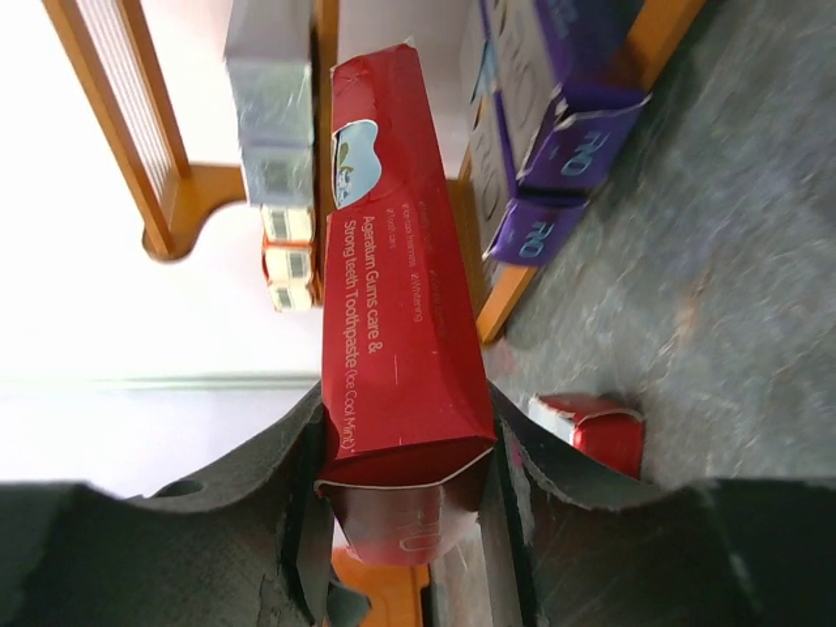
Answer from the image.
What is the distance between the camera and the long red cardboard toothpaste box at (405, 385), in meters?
0.111 m
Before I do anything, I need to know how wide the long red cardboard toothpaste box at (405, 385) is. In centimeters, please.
3.7 cm
